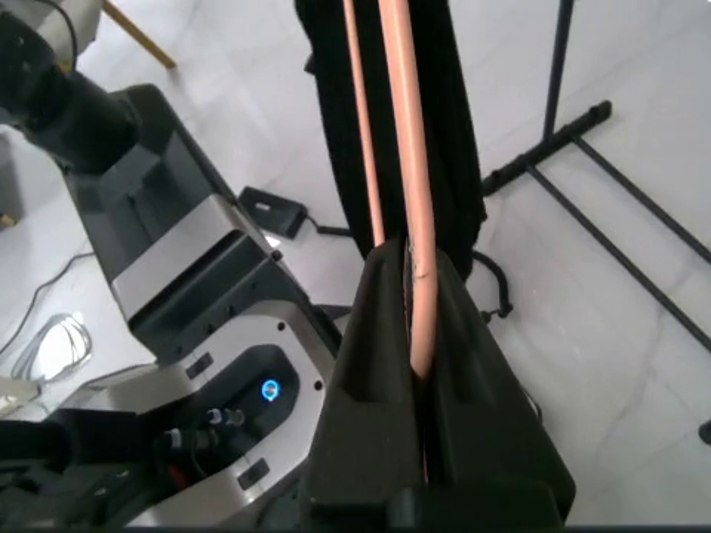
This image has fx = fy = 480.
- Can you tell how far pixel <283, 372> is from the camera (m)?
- 0.401 metres
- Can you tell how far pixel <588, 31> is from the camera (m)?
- 1.348 metres
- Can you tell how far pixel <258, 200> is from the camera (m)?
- 1.373 metres
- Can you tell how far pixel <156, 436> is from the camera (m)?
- 0.367 metres
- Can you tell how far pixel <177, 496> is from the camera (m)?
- 0.353 metres
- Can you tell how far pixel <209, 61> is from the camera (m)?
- 1.720 metres
